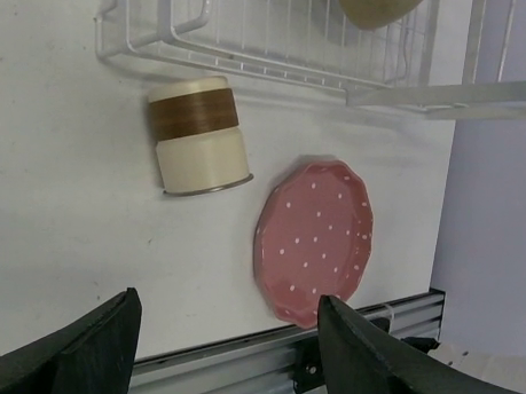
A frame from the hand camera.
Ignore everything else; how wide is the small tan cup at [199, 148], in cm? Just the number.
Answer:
6.5
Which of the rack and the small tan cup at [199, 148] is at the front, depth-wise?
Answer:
small tan cup
